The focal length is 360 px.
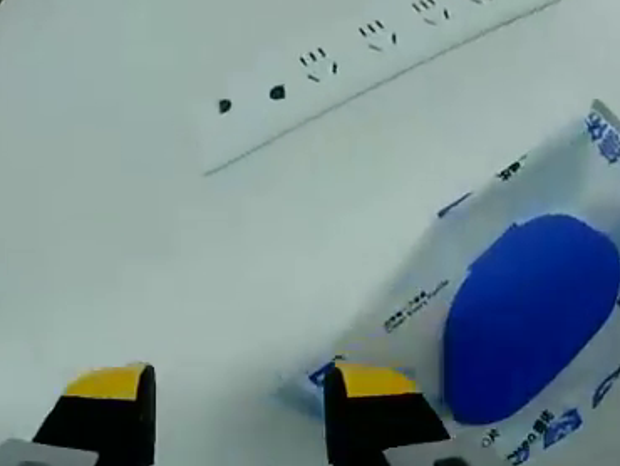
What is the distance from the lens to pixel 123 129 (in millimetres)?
219

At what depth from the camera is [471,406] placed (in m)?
0.134

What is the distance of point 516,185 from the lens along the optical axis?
0.498 ft

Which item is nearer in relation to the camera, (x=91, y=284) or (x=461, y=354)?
(x=461, y=354)

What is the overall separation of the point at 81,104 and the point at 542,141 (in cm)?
33.2

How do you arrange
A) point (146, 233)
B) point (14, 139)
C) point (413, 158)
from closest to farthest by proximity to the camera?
point (413, 158) < point (146, 233) < point (14, 139)

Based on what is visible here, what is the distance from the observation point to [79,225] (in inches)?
8.40

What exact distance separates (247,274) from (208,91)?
0.119 m

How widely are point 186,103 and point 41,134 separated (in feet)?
0.547

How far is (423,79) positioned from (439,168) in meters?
0.053

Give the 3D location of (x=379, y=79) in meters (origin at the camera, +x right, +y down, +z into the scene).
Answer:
(0.041, -0.084, 0.184)

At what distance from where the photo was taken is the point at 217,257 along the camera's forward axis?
18.7cm

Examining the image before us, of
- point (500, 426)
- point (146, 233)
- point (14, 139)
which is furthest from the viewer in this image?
point (14, 139)

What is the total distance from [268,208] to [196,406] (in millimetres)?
117

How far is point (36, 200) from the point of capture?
0.231m

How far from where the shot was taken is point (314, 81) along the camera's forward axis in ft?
0.630

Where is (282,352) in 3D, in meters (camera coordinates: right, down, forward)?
(-0.012, 0.060, 0.171)

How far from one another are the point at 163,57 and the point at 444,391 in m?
0.274

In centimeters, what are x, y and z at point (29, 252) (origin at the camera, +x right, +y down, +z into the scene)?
(-22.5, 2.1, 22.3)

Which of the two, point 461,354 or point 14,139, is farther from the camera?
point 14,139

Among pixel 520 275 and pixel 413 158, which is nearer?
pixel 520 275

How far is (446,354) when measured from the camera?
0.471 feet

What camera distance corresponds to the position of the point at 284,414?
0.164 m
